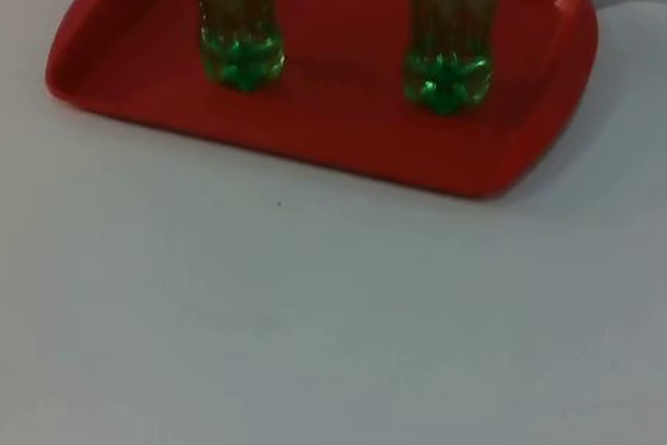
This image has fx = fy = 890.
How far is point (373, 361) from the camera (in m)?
0.497
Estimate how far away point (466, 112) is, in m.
0.629
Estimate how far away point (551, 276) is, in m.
0.533
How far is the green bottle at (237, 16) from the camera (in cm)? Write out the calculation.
Physical size: about 5.1 cm
Edge pixels: (200, 21), (273, 12)
Apparent size = sqrt((273 - 200)^2 + (21 - 12)^2) = 74 px
Depth = focal length * physical size / apparent size = 890 * 5.1 / 74 = 61.3 cm
